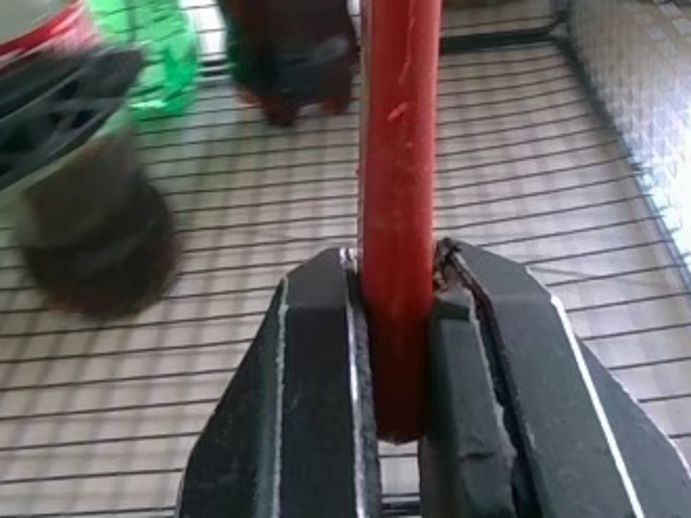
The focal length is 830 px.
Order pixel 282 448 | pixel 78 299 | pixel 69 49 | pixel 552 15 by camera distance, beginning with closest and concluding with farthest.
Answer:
pixel 282 448
pixel 69 49
pixel 78 299
pixel 552 15

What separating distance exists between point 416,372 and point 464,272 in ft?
0.037

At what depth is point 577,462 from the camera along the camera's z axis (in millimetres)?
63

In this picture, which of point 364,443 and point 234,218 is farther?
point 234,218

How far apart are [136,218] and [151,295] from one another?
0.028m

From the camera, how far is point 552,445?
0.064m

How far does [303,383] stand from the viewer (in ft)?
0.230

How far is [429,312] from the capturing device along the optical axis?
83 millimetres

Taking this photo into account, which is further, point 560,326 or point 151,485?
point 151,485

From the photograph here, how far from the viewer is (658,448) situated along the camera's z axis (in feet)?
0.221

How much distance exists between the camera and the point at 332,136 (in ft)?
1.182

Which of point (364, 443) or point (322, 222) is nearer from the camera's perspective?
point (364, 443)

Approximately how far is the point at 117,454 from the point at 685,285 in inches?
7.14

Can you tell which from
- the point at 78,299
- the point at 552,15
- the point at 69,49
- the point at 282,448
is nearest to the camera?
the point at 282,448

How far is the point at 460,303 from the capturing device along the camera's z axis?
81 millimetres

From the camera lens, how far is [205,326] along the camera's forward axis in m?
0.279

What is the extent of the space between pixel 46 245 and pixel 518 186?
6.95 inches

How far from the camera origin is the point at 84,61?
0.744 feet

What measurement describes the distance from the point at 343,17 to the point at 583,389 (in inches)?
11.29

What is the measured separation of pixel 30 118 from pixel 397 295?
168mm

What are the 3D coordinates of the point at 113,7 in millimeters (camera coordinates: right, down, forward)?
(-96, -105, 332)

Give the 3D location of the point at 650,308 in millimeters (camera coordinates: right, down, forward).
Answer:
(94, 15, 261)

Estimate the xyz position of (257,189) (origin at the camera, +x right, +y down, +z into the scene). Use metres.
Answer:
(-0.036, -0.029, 0.338)
